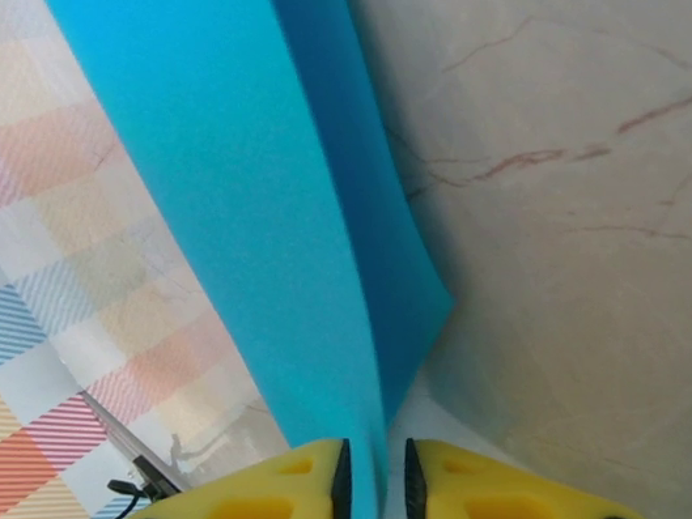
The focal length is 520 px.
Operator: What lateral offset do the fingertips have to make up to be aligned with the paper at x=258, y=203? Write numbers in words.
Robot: Left twenty-four millimetres
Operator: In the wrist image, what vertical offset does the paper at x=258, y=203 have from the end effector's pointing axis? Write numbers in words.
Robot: Up thirty-nine millimetres
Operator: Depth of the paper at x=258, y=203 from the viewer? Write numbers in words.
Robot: One hundred two millimetres
